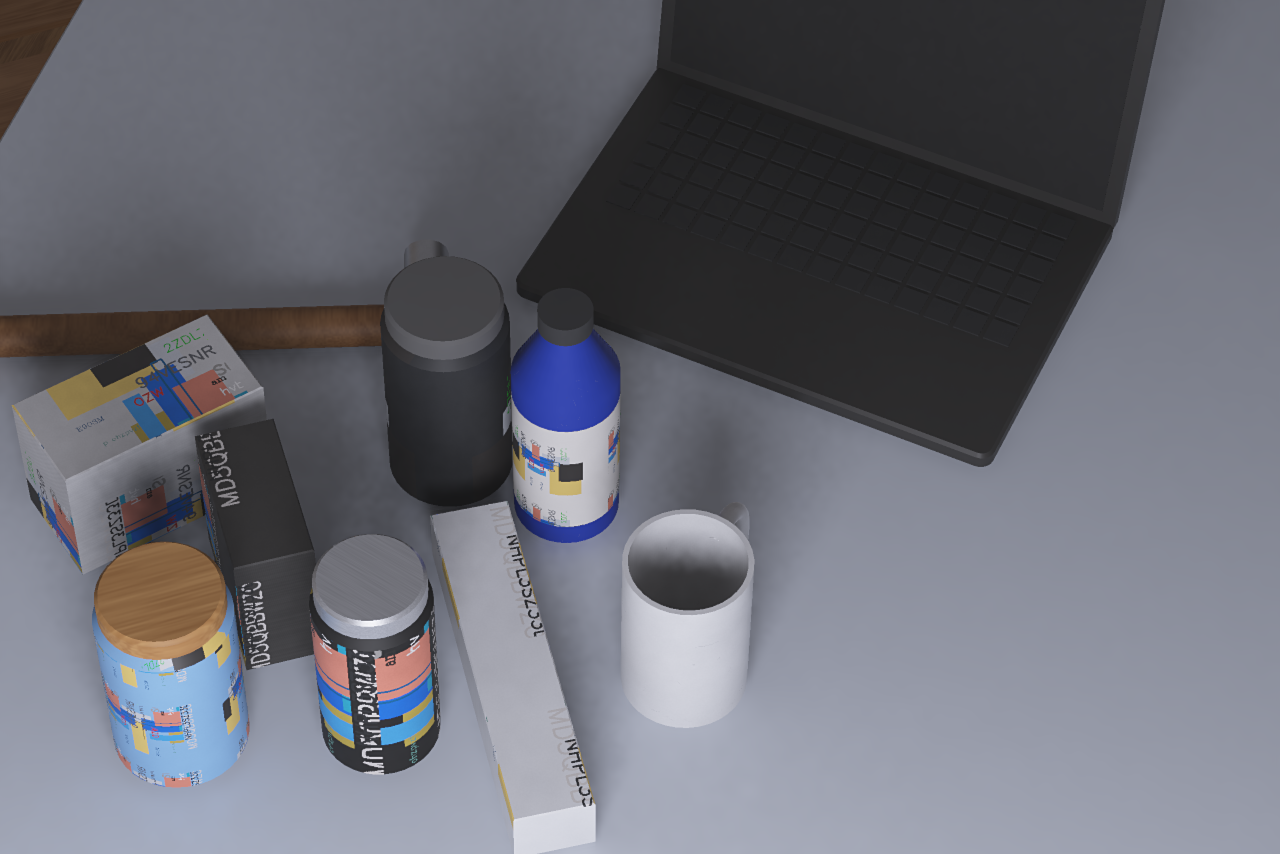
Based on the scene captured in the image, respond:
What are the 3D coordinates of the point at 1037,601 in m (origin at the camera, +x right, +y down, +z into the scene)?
(0.222, 0.097, 1.937)

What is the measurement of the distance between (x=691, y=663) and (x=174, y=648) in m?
0.275

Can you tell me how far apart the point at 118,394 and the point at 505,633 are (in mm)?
254

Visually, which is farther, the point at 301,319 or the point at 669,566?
the point at 301,319

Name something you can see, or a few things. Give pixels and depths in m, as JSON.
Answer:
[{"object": "box", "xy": [259, 540], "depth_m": 1.839}, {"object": "bottle", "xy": [566, 423], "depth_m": 1.875}]

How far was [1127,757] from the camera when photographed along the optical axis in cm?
187.1

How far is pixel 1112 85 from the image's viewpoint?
80.03 inches

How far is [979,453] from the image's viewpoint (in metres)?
1.988

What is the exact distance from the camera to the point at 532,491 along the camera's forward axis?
1.932 meters

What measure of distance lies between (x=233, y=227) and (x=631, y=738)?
443 millimetres

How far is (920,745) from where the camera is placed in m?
1.875

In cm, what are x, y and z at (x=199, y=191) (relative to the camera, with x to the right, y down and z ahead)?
(-27.0, -14.4, 212.5)

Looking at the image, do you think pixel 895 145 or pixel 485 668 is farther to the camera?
pixel 895 145

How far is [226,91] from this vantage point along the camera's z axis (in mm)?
2179

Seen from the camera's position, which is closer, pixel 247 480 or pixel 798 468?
pixel 247 480

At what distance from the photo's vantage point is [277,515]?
1850 mm

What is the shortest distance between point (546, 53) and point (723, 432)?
327 millimetres

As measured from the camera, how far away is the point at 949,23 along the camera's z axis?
2057 millimetres
